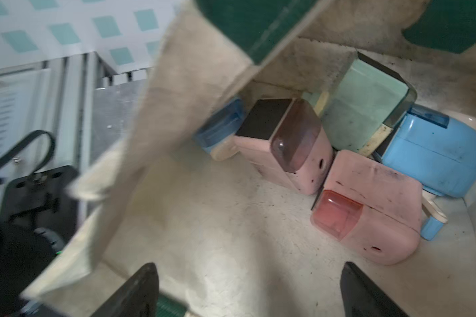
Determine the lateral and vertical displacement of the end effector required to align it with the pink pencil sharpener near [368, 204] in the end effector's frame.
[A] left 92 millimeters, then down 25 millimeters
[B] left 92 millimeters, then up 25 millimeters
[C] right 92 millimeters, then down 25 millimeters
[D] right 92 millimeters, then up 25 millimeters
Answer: [C]
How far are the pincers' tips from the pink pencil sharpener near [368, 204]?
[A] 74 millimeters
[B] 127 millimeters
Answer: [B]
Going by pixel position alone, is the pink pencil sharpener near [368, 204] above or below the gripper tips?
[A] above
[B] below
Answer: [A]
